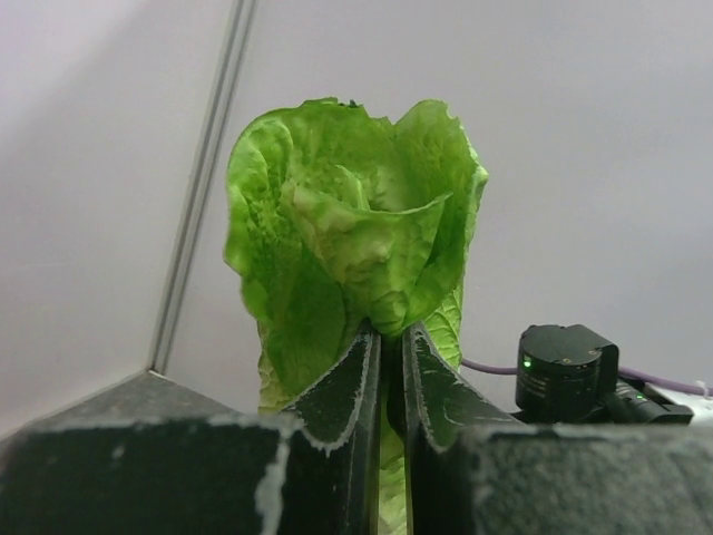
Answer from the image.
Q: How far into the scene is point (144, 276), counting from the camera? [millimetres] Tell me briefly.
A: About 872 mm.
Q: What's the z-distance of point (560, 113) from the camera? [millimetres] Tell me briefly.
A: Close to 694 mm.
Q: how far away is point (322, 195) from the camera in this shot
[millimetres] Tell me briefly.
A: 117 mm from the camera.
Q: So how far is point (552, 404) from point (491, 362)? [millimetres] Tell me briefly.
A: Somewhere around 478 mm.
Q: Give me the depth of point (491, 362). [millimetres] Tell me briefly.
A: 782 mm or so.
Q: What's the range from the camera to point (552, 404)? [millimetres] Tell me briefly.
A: Maybe 318 mm.
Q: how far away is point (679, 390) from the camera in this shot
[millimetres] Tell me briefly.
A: I'd say 401 mm.
